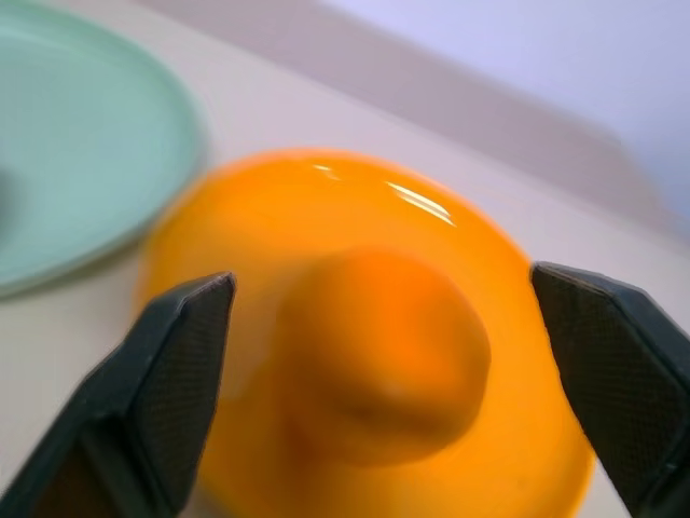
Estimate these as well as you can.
The z-distance from the camera to the point at (140, 482) is 6.1 cm.
The z-distance from the camera to the point at (583, 319) is 8.0 cm.
The z-distance from the camera to the point at (130, 230) is 16.9 cm.
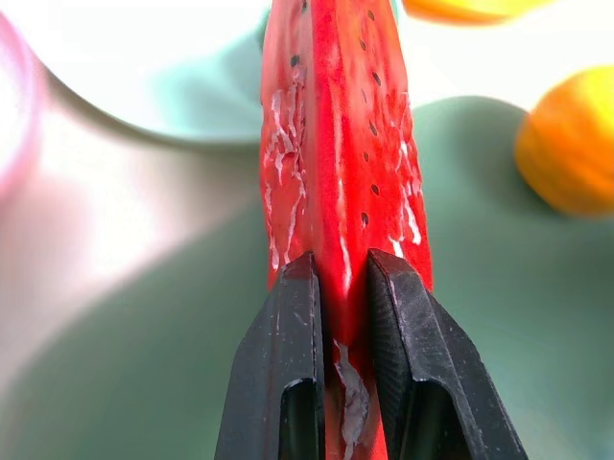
The z-distance from the camera to the point at (463, 32) is 26.2 cm.
The z-distance from the camera to the point at (20, 21) is 18.9 cm.
The z-distance from the camera to the point at (536, 141) is 17.4 cm.
